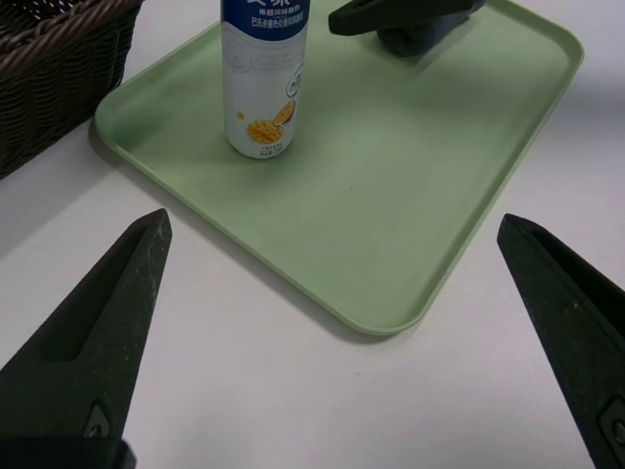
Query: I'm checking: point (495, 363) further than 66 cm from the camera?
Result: no
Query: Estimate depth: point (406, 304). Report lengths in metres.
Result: approx. 0.28 m
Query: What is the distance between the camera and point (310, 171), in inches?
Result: approx. 13 in
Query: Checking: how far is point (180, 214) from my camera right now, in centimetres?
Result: approx. 29 cm
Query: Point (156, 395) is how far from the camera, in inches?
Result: approx. 9 in
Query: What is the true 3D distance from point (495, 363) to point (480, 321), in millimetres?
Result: approx. 27 mm
